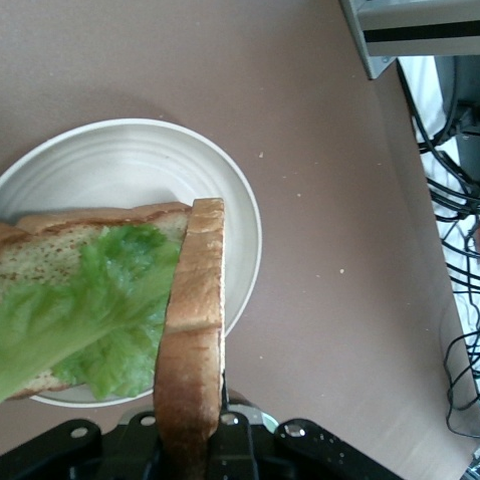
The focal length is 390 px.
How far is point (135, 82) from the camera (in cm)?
23.7
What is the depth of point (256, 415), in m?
0.37
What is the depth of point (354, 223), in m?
0.41
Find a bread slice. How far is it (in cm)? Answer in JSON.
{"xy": [189, 375], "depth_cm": 10.8}
